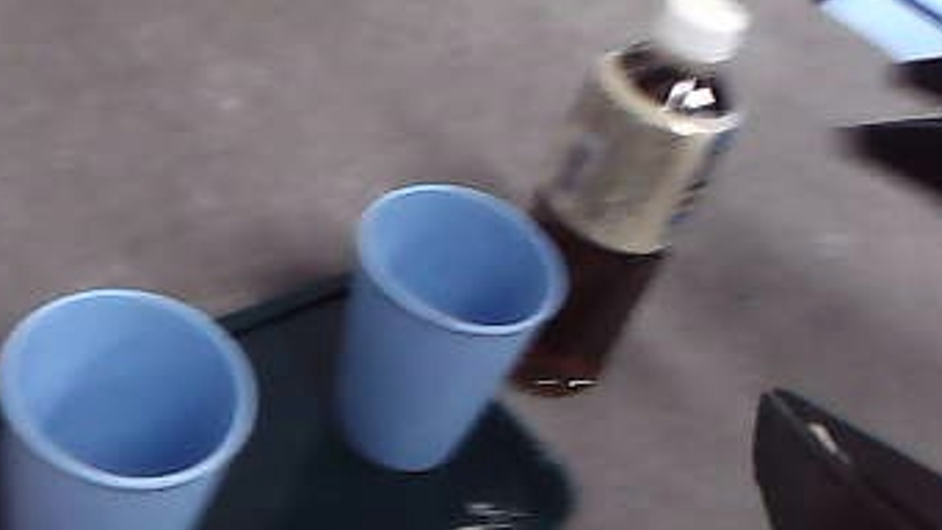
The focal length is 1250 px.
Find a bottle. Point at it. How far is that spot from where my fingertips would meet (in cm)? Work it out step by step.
Where the fingertips would meet: pixel (304, 434), depth ≈ 12.3 cm
Bottle: pixel (650, 120), depth ≈ 51.6 cm
Ahead = object depth - fingertip depth = 51.6 - 12.3 = 39.3 cm
Right of the fingertips ≈ 14.5 cm
Down from the fingertips ≈ -3.5 cm
Total distance = sqrt(ahead^2 + right^2 + down^2) = sqrt(39.3^2 + 14.5^2 + (-3.5)^2) = 42.0 cm
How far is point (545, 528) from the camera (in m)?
0.56
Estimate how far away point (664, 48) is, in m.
0.52
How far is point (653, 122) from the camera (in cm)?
51.5
